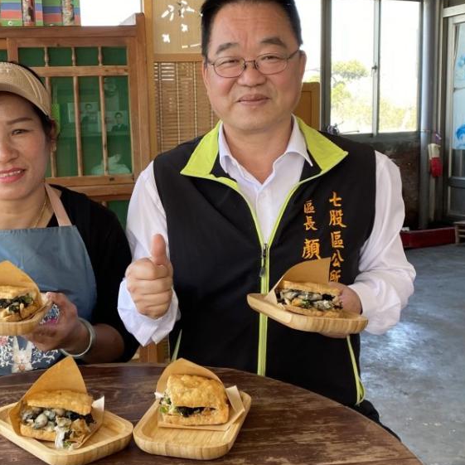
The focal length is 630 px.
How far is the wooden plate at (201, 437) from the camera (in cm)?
127.6
